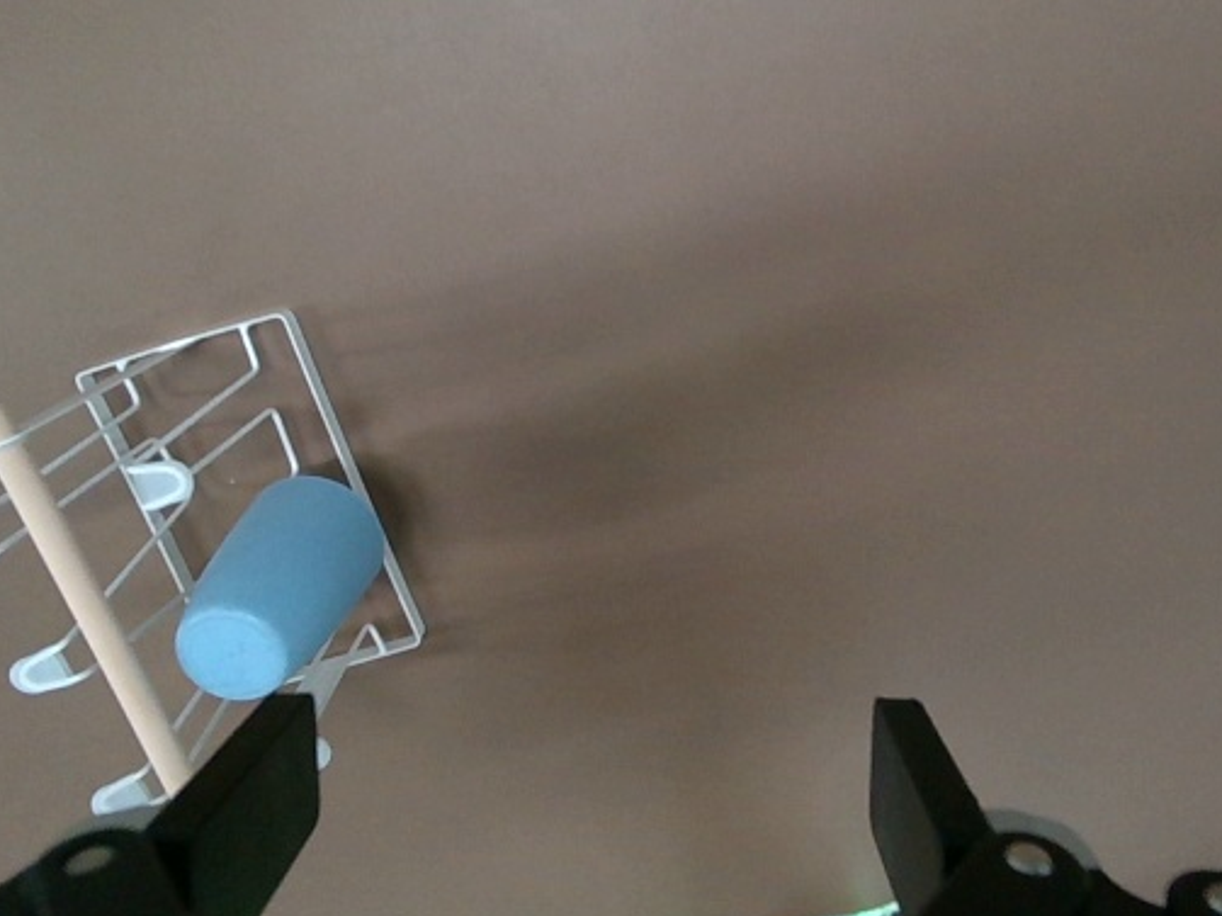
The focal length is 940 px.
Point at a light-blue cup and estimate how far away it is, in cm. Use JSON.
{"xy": [287, 577], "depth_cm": 46.4}
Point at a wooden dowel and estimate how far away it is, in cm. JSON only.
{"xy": [15, 470], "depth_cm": 38.5}
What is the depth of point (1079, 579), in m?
0.603
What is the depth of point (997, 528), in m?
0.592
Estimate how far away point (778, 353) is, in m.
0.558
